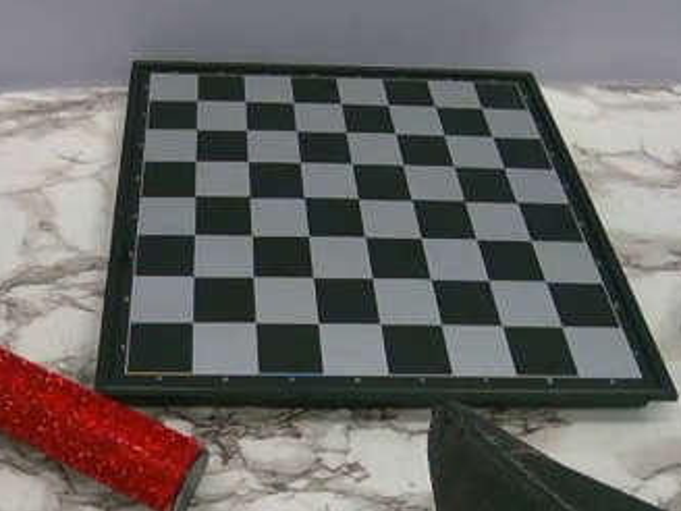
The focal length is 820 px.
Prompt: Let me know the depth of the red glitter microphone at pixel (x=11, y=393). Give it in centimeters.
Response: approx. 38.5 centimeters

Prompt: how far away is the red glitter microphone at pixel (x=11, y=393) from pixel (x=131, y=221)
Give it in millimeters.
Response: approx. 154 millimeters

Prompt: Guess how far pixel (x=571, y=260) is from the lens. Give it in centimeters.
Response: approx. 53.0 centimeters

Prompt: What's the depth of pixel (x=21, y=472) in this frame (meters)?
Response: approx. 0.393 meters

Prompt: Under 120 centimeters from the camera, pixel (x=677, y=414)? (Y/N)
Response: Y

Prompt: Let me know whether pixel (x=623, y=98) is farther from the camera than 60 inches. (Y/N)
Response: N

